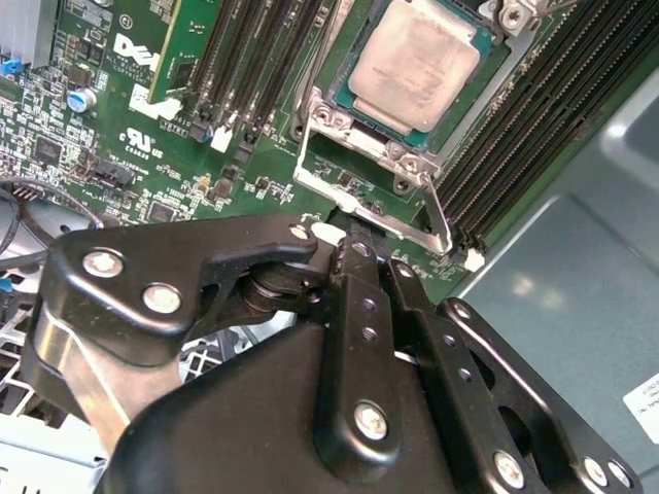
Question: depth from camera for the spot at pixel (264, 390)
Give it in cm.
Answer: 6.6

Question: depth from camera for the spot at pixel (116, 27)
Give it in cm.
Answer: 16.4

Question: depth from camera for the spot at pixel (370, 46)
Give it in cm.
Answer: 16.0

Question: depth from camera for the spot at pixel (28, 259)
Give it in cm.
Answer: 20.3

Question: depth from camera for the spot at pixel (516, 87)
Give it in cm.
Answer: 17.5

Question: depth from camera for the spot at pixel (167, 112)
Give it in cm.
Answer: 16.3

